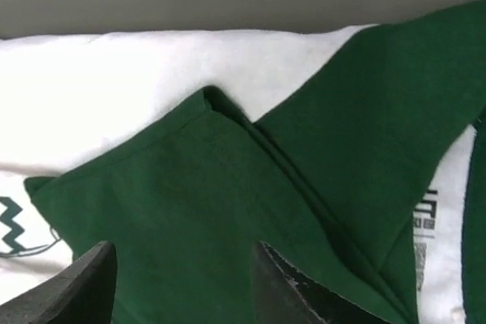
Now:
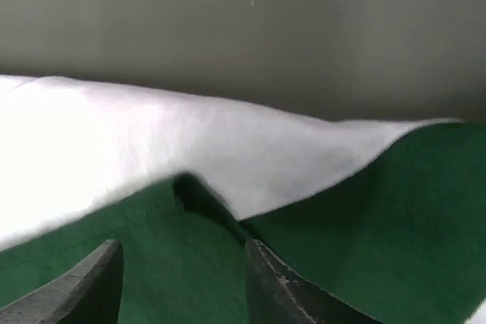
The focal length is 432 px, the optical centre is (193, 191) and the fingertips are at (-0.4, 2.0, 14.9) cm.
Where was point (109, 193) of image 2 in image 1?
[155, 110]
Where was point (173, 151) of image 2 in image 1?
[203, 70]
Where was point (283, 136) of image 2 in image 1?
[280, 47]
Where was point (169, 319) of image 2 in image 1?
[201, 213]
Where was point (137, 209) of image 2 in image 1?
[177, 120]
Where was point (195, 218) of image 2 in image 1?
[221, 121]
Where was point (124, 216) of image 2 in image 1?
[167, 128]
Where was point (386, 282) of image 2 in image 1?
[364, 160]
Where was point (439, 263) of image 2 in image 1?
[399, 134]
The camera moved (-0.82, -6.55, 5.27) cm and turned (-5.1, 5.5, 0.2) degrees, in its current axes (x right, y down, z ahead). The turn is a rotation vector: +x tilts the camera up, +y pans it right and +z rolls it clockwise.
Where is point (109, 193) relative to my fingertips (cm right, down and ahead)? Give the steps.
Same point in image 1: (155, 110)
Lens distortion: small
Corrected for the turn = (155, 110) rotated by (5.1, -5.5, -0.2) degrees = (111, 68)
Shift in y = 68 - 193 = -125 px
Pixels from centre = 68 - 191 = -123 px
Depth = (focal length × move down - pixels from centre × move ahead) / shift = (432 × (-6.55) - (-123) × 5.27) / (-125) = (-2829.6 - (-648.21)) / (-125) = -2181.39 / (-125) = 17.5 cm
Right of the camera = (x - centre x) × depth / focal length = (109 - 193) × 17.5 / 432 = -3.4 cm
Down from the camera = (y - centre y) × depth / focal length = (193 - 191) × 17.5 / 432 = 0.1 cm
From the fingertips = (right, down, depth) - fingertips = (-3.4, 0.1, 17.5) - (-0.4, 2.0, 14.9) = (-3.0, -1.9, 2.6) cm
Is that point where the fingertips would close? no
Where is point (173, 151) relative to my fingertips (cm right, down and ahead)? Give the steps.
Same point in image 1: (203, 70)
Lens distortion: small
Corrected for the turn = (203, 70) rotated by (5.1, -5.5, -0.2) degrees = (161, 27)
Shift in y = 27 - 151 = -124 px
Pixels from centre = 27 - 191 = -164 px
Depth = (focal length × move down - pixels from centre × move ahead) / shift = (432 × (-6.55) - (-164) × 5.27) / (-124) = (-2829.6 - (-864.28)) / (-124) = -1965.32 / (-124) = 15.8 cm
Right of the camera = (x - centre x) × depth / focal length = (173 - 193) × 15.8 / 432 = -0.7 cm
Down from the camera = (y - centre y) × depth / focal length = (151 - 191) × 15.8 / 432 = -1.5 cm
From the fingertips = (right, down, depth) - fingertips = (-0.7, -1.5, 15.8) - (-0.4, 2.0, 14.9) = (-0.3, -3.5, 0.9) cm
Is that point where the fingertips would close? no
